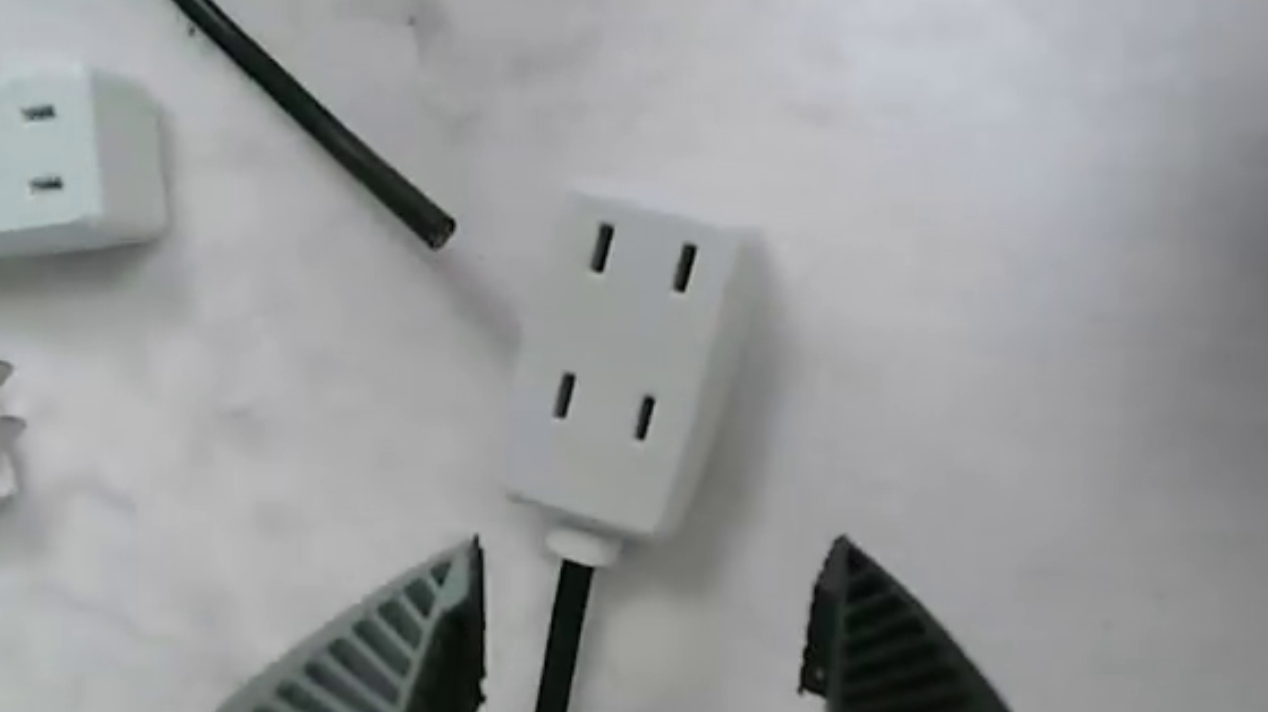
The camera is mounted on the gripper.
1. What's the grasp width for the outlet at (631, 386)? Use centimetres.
3.0 centimetres
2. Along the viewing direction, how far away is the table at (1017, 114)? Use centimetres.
13.1 centimetres
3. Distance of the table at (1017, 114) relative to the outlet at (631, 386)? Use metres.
0.060 metres
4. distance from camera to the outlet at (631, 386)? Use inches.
5.6 inches
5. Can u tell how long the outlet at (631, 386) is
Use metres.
0.045 metres
